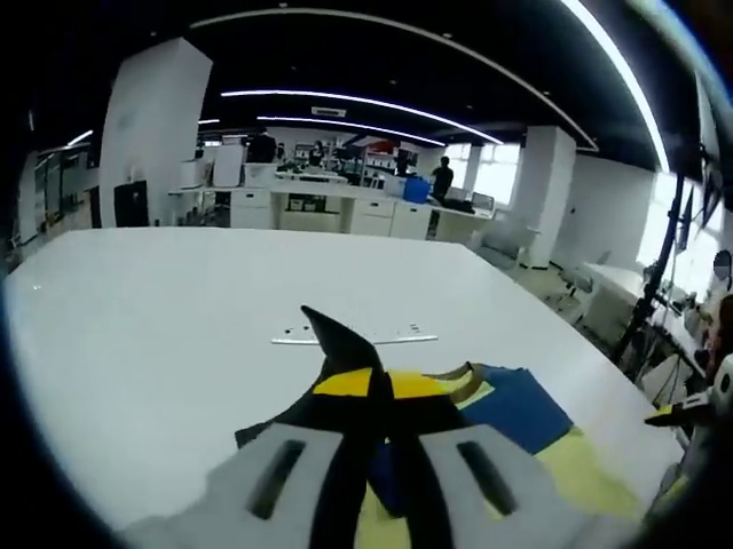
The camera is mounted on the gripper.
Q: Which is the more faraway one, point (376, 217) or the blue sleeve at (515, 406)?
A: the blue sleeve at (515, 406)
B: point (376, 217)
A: B
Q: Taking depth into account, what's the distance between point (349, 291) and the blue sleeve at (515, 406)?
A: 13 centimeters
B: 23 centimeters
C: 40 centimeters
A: C
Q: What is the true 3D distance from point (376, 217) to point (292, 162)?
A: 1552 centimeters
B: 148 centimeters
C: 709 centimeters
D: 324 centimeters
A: D
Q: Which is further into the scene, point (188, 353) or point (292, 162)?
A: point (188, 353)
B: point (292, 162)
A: B
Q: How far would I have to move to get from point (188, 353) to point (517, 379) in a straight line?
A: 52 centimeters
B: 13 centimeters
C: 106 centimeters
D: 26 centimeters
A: A
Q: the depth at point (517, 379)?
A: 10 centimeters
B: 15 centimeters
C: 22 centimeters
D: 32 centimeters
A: D
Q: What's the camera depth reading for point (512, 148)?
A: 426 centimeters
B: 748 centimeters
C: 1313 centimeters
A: A
